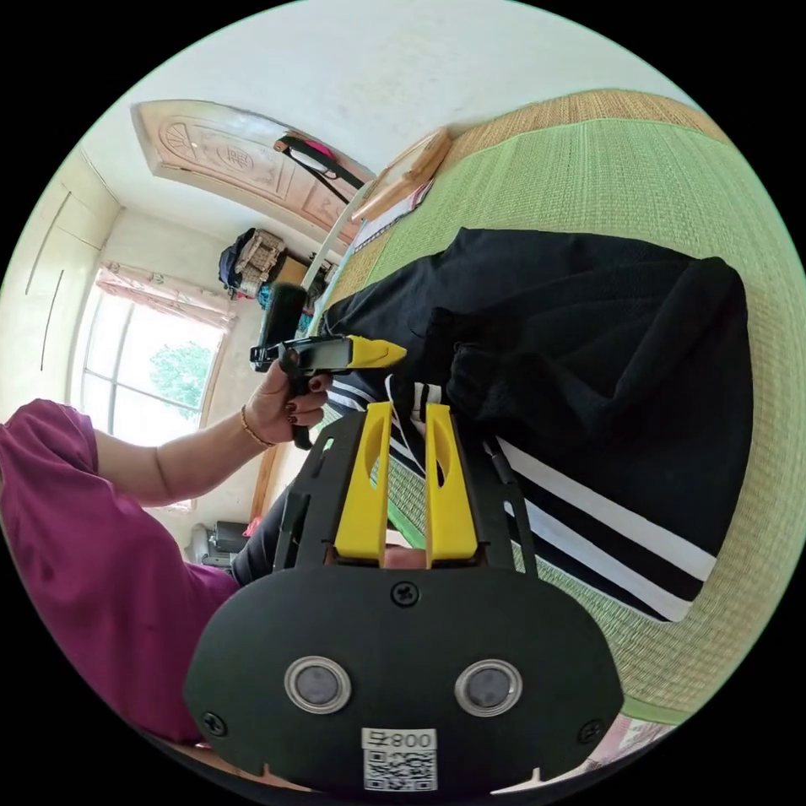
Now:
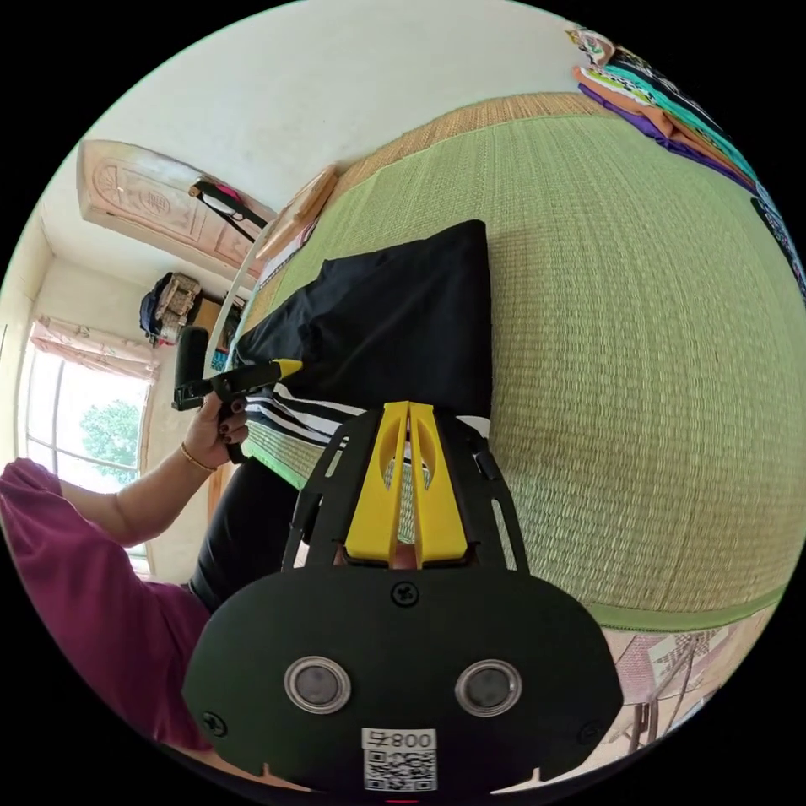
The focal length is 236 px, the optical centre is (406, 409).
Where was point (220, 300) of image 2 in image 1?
[306, 261]
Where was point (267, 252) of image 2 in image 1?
[366, 214]
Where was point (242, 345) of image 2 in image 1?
[333, 315]
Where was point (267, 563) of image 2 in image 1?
hidden
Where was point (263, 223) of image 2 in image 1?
[359, 183]
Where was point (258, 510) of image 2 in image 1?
hidden
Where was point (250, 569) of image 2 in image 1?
hidden
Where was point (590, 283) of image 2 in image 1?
out of view
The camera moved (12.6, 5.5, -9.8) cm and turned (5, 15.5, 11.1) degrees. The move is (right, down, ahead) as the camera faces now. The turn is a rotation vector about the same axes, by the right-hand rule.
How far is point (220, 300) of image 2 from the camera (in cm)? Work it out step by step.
In image 1: (306, 261)
Lens distortion: too large to triangulate
Depth ~ 204.3 cm
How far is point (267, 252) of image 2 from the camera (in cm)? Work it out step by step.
In image 1: (366, 214)
Lens distortion: too large to triangulate
Depth ~ 78.4 cm
